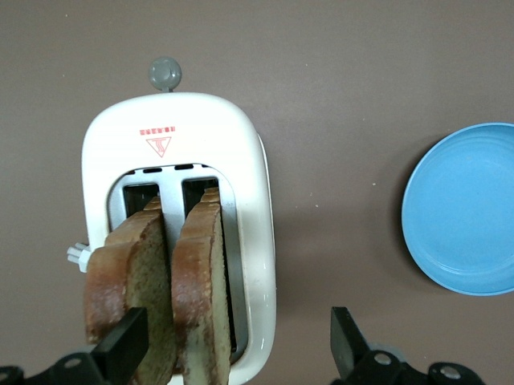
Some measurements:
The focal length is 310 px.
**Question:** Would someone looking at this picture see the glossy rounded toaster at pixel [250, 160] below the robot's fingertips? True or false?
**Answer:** false

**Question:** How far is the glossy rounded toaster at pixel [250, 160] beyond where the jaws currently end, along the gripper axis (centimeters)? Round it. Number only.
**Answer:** 6

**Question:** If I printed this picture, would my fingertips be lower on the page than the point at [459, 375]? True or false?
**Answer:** false

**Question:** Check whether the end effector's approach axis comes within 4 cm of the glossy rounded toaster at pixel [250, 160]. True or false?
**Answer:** false

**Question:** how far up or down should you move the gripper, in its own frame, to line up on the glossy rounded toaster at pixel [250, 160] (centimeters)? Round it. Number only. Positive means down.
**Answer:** -8

